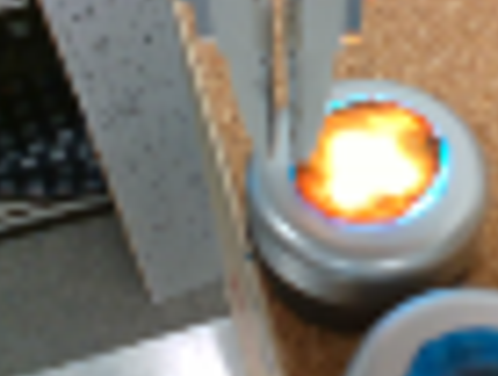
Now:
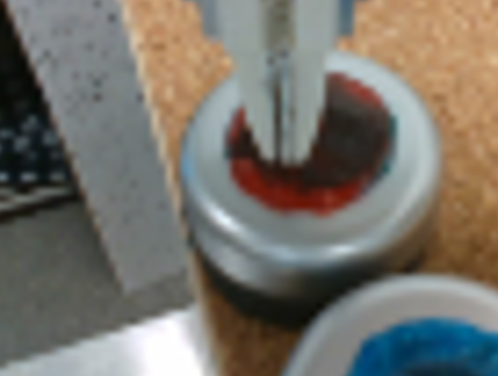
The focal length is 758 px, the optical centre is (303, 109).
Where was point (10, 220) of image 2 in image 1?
[40, 230]
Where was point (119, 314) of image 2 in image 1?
[147, 324]
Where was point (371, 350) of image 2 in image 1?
[427, 353]
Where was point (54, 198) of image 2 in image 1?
[86, 211]
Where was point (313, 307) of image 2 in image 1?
[371, 314]
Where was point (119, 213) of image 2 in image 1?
[150, 226]
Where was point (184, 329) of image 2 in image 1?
[218, 340]
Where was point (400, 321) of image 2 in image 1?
[452, 328]
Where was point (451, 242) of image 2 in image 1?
[492, 259]
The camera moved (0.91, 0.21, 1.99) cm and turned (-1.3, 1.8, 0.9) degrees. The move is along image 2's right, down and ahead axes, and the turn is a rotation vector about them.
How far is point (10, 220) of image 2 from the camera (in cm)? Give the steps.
Same point in image 1: (40, 230)
Lens distortion: small
Without the rotation = (40, 230) rotated by (1.3, -1.8, -0.9) degrees = (16, 218)
Disparity in x = 16 - 10 = 6 px, too small to triangulate
Estimated depth ~ 160.2 cm
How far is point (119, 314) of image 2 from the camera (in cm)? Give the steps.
Same point in image 1: (147, 324)
Lens distortion: small
Without the rotation = (147, 324) rotated by (1.3, -1.8, -0.9) degrees = (126, 310)
Disparity in x = 126 - 119 = 7 px, too small to triangulate
Estimated depth ~ 147.1 cm
